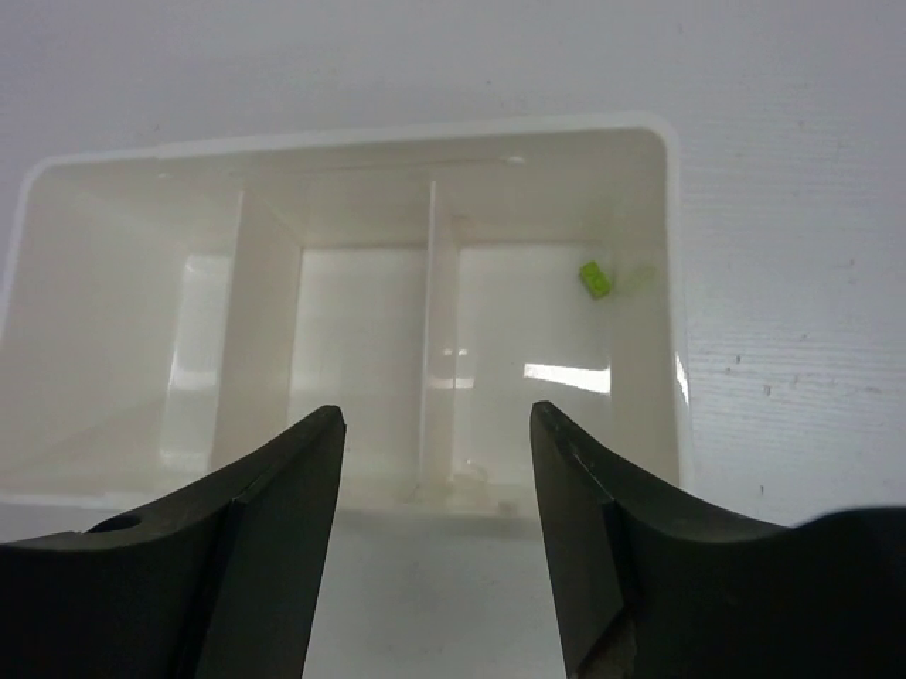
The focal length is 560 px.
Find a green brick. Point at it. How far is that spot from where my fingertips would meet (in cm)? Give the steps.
Where the fingertips would meet: pixel (436, 416), depth ~ 14.9 cm
Green brick: pixel (592, 276), depth ~ 26.6 cm
Forward = object depth - fingertip depth = 26.6 - 14.9 = 11.7 cm
Right of the fingertips ~ 7.0 cm
Down from the fingertips ~ -5.1 cm
Straight-line distance = sqrt(forward**2 + right**2 + down**2) = sqrt(11.7**2 + 7.0**2 + (-5.1)**2) = 14.6 cm
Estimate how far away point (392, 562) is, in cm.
26.8
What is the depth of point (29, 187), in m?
0.234
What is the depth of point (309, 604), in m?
0.114
